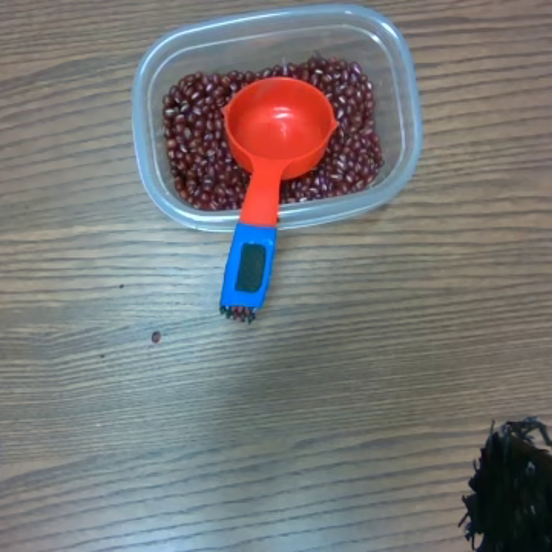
fingertip move to the bowl @ 252,40 (L/R, U/D, F/B): right: 0.6 centimetres, up: 7.5 centimetres and forward: 24.7 centimetres
tool-frame move to the orange scoop: right: 2.4 centimetres, up: 3.0 centimetres and forward: 25.5 centimetres
